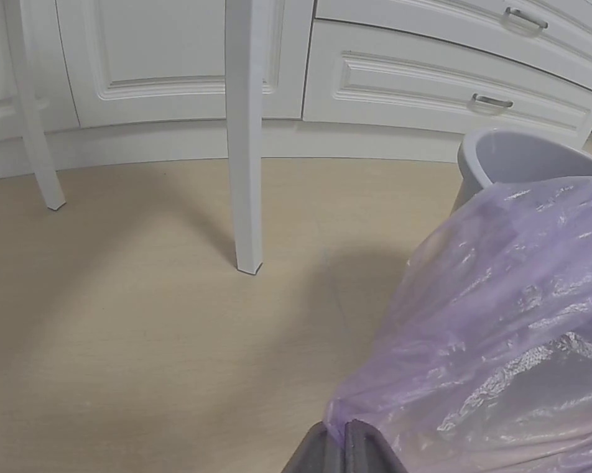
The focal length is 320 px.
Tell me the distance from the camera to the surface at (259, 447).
255 mm
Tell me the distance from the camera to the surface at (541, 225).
110 mm
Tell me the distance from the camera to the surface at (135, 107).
517 mm
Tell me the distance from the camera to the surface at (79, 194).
518 mm
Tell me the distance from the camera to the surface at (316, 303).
379 mm
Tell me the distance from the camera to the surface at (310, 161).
639 mm
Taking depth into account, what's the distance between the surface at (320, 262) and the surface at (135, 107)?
412 mm
